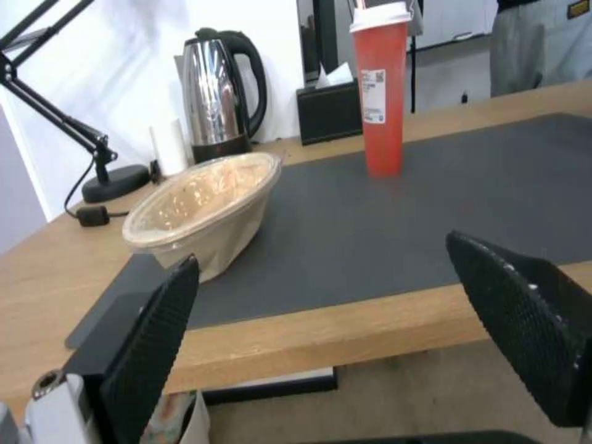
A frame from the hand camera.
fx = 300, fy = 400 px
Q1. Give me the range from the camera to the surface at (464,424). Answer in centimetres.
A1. 108.9

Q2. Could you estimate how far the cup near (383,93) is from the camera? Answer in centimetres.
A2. 44.1

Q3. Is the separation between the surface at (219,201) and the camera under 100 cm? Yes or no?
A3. Yes

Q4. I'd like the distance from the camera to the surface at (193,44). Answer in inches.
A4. 26.7

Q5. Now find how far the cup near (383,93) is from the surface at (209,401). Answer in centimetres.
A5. 118.4

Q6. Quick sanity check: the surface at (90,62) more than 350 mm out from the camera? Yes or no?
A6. Yes

